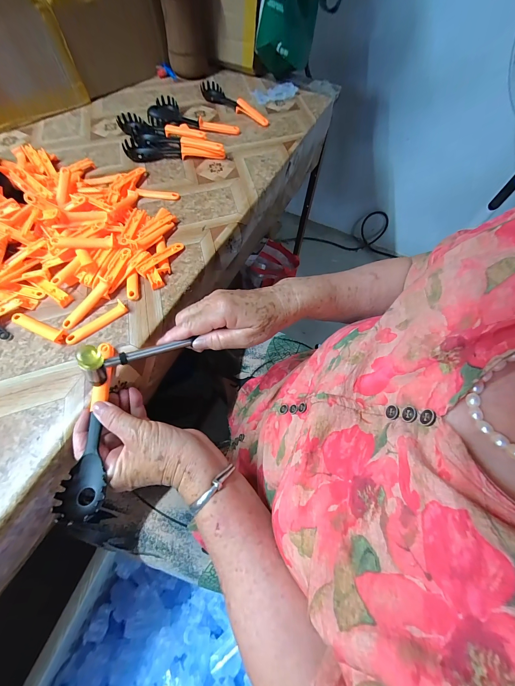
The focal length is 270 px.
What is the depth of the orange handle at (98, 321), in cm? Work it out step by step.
Edges: (66, 344), (125, 304)
Physical span across the line of sight: about 8.5 cm
Apparent span = sqrt((125 - 66)^2 + (344 - 304)^2) = 71 px
Distance from the camera = focal length * physical span / apparent span = 270 * 8.5 / 71 = 32.3 cm
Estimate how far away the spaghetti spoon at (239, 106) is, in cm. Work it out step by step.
Edges: (200, 85), (267, 127)
Physical span across the line of sight: about 17.4 cm
Apparent span = sqrt((267 - 200)^2 + (127 - 85)^2) = 79 px
Distance from the camera = focal length * physical span / apparent span = 270 * 17.4 / 79 = 59.5 cm
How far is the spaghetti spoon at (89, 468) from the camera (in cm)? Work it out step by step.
Edges: (104, 343), (75, 522)
Physical span across the line of sight: about 17.9 cm
Apparent span = sqrt((104 - 75)^2 + (522 - 343)^2) = 181 px
Distance from the camera = focal length * physical span / apparent span = 270 * 17.9 / 181 = 26.7 cm
